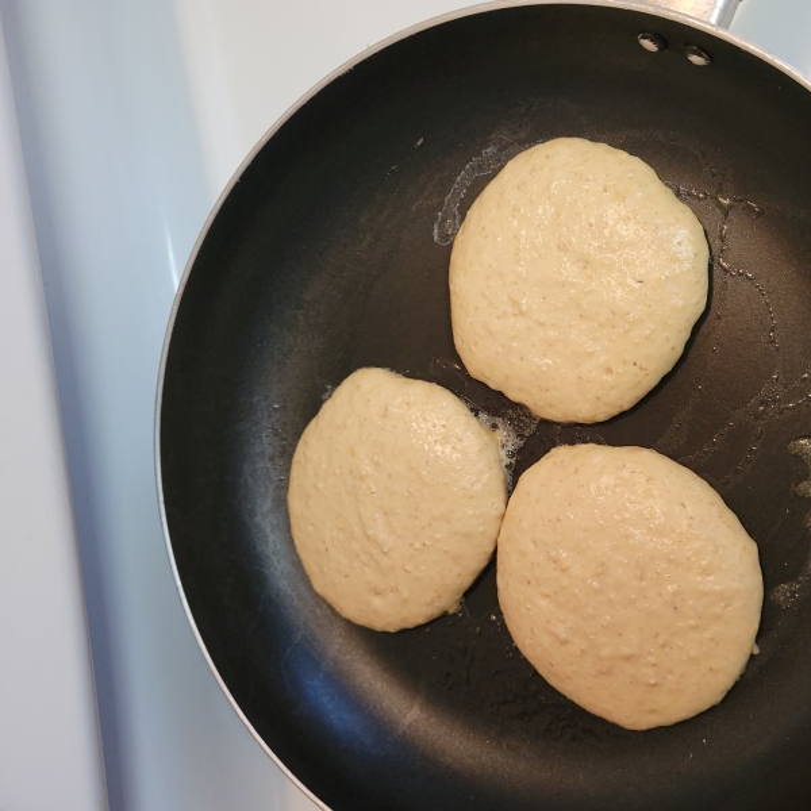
The segment joining the raw pancake batter at pixel column 627, row 583 and the pancake at pixel column 575, row 281 has a length of 11 cm.
The camera depth at pixel column 87, row 0 is 38 cm.
A straight line from pixel column 230, row 600 to pixel column 87, row 0 would be 24 cm long.
The raw pancake batter at pixel column 627, row 583 is at a depth of 35 cm.
The distance from the camera to the pancake at pixel column 575, row 281 is 35 cm.
